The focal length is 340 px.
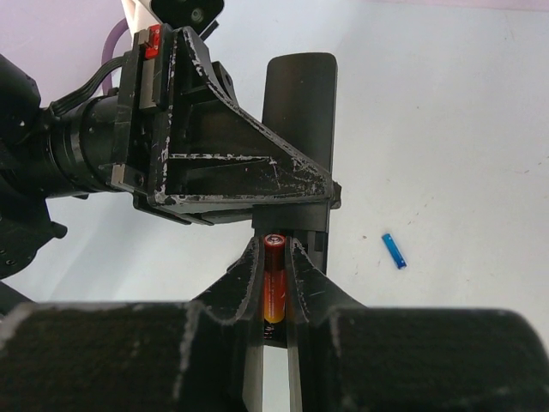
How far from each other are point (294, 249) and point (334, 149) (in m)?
0.381

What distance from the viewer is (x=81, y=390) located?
30mm

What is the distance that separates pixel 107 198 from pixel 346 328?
56.5cm

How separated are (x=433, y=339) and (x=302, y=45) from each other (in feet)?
2.095

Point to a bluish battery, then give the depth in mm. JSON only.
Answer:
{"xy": [393, 250], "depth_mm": 390}

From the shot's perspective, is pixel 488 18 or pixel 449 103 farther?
pixel 488 18

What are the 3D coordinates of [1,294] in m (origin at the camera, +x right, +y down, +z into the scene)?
(-0.409, 0.128, 0.490)

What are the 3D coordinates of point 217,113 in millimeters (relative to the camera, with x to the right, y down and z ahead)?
(-32, -50, 179)

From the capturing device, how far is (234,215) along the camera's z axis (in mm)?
187

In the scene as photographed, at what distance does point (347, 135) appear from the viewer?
48.6 centimetres

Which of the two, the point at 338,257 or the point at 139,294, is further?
the point at 139,294

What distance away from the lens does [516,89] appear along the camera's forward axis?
0.460m

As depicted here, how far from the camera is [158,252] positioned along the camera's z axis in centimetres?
46.4

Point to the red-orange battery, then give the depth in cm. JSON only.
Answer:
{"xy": [274, 283], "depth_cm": 13.8}

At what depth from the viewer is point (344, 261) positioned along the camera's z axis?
0.405m

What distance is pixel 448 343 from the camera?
3.2 centimetres

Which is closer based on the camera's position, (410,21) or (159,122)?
(159,122)

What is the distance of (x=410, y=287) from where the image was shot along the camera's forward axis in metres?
0.375

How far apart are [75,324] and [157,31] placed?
187 millimetres
